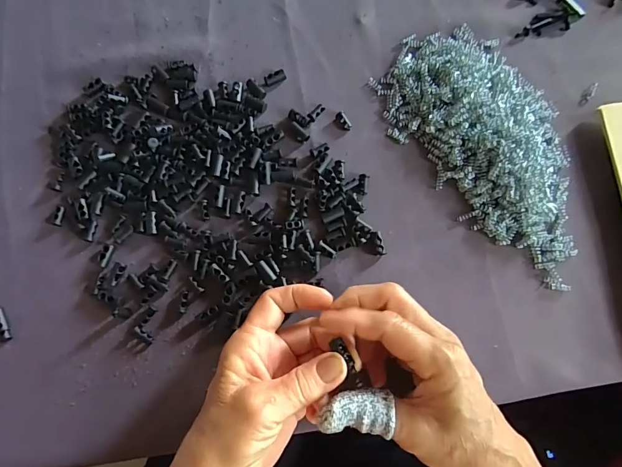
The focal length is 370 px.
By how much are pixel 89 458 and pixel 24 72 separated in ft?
1.053

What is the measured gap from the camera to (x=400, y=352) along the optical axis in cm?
20.7

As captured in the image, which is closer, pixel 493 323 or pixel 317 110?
pixel 493 323

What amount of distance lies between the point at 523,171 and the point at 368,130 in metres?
0.122

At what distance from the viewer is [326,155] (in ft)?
0.982

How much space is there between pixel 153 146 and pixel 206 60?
0.303 ft

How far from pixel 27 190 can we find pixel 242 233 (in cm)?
18.2

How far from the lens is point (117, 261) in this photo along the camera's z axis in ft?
0.935

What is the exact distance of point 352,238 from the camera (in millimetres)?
282

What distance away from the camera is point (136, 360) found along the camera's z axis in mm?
272

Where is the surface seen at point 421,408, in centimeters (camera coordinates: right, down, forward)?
(6.1, 9.6, 20.5)

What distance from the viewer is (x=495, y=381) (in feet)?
0.856

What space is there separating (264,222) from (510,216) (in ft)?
0.615

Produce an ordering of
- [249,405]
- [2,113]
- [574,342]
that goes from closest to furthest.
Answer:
[249,405] < [574,342] < [2,113]

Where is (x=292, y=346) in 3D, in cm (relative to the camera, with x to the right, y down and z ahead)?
(-1.2, 7.3, 24.1)

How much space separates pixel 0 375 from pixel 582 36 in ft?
1.789

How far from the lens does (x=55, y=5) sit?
34.9 cm

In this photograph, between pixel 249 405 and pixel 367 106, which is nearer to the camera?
pixel 249 405

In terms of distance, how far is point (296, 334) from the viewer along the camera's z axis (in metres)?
0.242

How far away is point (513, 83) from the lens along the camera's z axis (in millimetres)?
302

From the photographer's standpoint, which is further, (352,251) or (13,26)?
(13,26)

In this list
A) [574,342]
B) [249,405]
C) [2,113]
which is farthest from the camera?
[2,113]

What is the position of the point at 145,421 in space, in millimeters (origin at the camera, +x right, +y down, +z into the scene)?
(-119, 134, 266)
